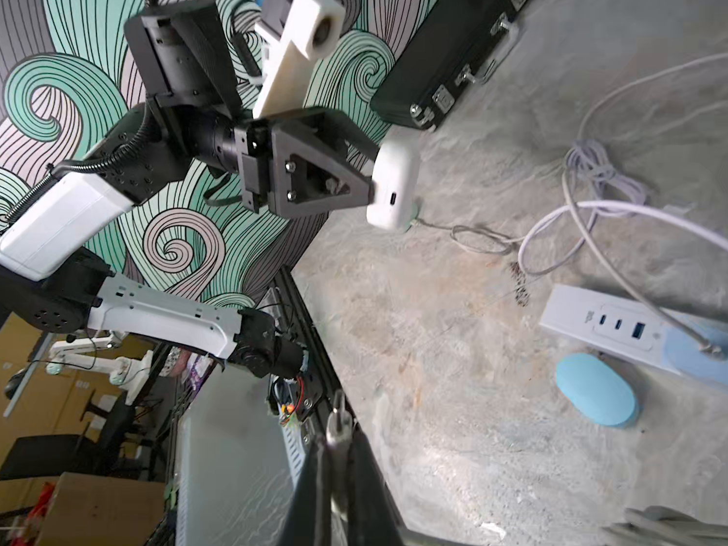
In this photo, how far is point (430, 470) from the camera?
1.235ft

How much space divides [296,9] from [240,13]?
507 millimetres

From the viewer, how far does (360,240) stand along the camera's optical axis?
25.70 inches

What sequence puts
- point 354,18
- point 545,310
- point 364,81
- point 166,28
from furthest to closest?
point 364,81, point 354,18, point 545,310, point 166,28

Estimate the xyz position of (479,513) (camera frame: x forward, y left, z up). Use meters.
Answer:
(0.330, -0.107, -0.213)

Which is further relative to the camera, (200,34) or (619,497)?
(619,497)

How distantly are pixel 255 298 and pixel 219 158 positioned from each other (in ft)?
2.139

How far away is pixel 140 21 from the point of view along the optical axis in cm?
22.6

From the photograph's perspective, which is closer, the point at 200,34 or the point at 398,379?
the point at 200,34

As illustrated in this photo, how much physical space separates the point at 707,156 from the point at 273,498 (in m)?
0.656

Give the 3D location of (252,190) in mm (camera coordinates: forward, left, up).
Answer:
(244, 86, 60)

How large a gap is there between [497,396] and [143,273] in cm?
77.3

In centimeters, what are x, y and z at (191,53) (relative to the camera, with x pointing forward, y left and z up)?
(23.8, 13.4, 15.9)

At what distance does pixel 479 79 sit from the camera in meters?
0.607

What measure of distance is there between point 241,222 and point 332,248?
9.45 inches

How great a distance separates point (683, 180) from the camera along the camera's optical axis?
33.7 centimetres

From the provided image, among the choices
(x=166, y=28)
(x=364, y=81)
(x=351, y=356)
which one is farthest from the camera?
(x=364, y=81)

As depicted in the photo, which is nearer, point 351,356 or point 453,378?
point 453,378

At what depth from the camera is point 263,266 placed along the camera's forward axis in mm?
849

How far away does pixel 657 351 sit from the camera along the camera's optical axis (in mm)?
273

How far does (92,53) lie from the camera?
1.663 feet

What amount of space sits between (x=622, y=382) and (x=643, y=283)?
3.72 inches

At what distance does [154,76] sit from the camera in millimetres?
248
